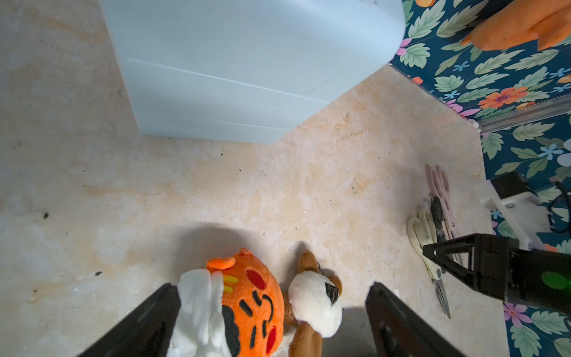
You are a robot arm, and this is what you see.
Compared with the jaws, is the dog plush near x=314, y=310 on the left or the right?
Right for the dog plush near x=314, y=310.

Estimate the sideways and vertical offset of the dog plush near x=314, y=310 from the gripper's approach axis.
The gripper should go 3.9 centimeters right and 11.4 centimeters down.

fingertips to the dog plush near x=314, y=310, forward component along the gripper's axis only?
The dog plush near x=314, y=310: 6.2 centimeters.

